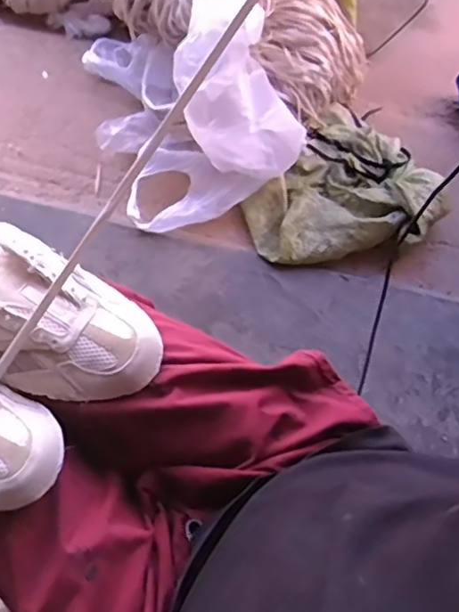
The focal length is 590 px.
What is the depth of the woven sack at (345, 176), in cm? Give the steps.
Opposite edges: (397, 138), (280, 264)
Real span: about 30.6 cm
Apparent span = sqrt((397 - 280)^2 + (264 - 138)^2) = 172 px
Depth = focal length * real span / apparent span = 590 * 30.6 / 172 = 105.0 cm
